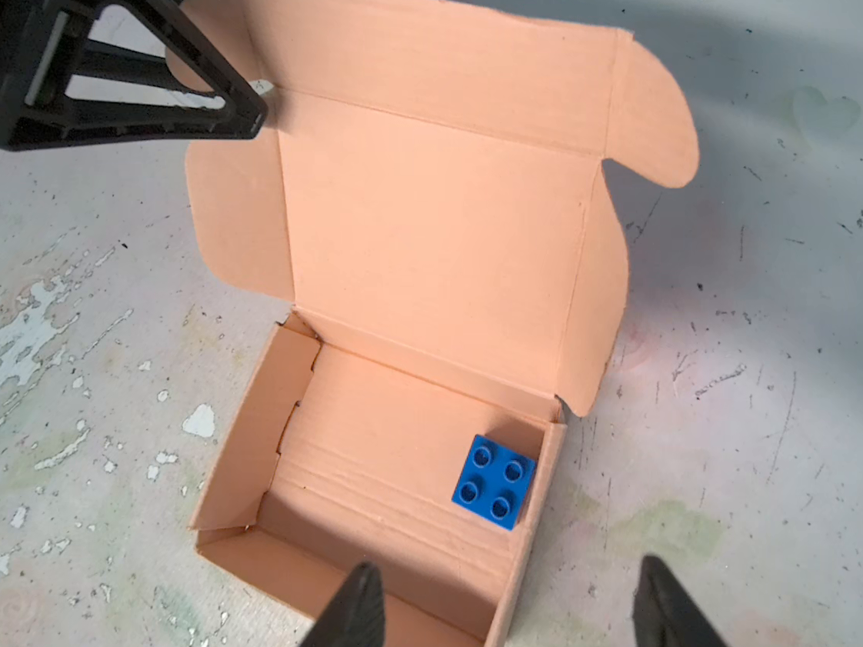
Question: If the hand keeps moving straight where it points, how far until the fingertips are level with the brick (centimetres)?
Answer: 12.0

